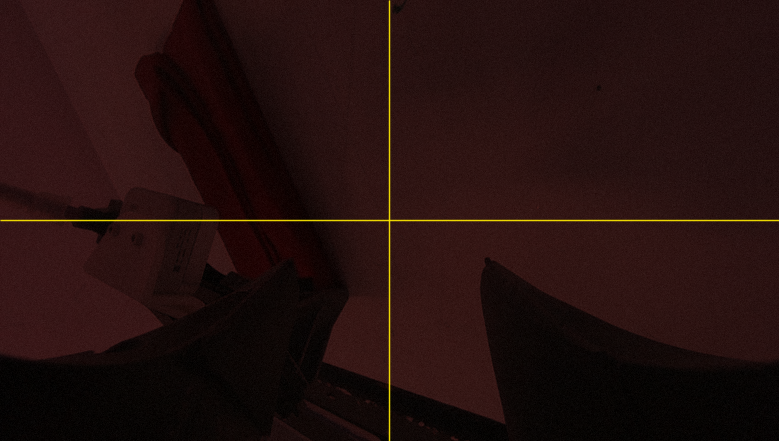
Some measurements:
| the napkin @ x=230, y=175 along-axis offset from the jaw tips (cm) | 17.2 |
